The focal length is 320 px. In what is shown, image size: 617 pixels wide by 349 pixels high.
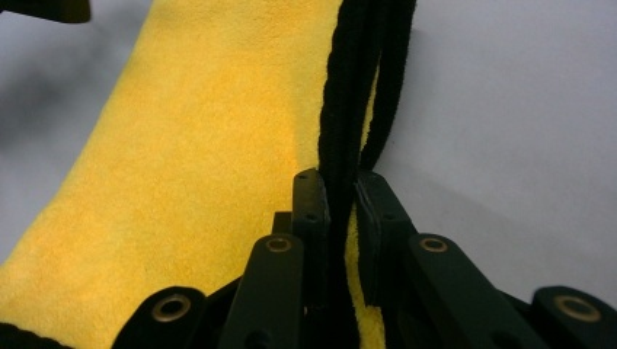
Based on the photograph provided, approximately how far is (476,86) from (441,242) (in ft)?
0.291

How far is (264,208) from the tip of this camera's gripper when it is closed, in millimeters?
25

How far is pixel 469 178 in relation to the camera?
114mm

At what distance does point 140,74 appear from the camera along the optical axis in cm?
18.5

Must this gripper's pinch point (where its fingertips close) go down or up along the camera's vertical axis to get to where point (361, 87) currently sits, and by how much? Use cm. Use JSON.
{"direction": "up", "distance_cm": 3.5}

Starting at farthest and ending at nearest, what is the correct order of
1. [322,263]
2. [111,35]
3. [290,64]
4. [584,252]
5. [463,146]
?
[111,35] > [290,64] > [463,146] > [584,252] > [322,263]

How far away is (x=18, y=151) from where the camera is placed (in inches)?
8.02

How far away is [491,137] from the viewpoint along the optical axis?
4.66 inches

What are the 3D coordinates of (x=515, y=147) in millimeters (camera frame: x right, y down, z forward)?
(76, -10, 114)

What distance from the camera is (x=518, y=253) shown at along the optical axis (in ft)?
0.327

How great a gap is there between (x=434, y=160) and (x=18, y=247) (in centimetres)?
20.2

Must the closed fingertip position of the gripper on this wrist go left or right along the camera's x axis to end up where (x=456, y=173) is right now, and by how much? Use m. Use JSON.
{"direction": "right", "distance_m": 0.046}

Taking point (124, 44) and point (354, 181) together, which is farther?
point (124, 44)

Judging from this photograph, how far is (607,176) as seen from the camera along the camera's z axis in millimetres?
102

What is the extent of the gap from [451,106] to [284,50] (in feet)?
0.266

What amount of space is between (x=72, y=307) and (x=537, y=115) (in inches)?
7.60

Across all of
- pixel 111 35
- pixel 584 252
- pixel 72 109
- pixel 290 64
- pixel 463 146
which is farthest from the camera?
pixel 111 35

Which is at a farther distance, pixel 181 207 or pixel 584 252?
pixel 181 207

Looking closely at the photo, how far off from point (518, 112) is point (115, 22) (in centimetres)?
27.5

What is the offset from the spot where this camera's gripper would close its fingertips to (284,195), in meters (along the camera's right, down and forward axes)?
(-0.017, 0.001, 0.000)

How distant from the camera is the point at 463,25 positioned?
0.475ft

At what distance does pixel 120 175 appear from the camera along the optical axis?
160 mm

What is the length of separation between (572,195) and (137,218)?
166 millimetres

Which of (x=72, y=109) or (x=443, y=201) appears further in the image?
(x=72, y=109)

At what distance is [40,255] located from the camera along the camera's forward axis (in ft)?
0.477

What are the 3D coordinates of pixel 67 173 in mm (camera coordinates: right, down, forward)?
(-137, 0, 179)

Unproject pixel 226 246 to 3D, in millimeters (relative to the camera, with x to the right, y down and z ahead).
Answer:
(-29, 26, 112)
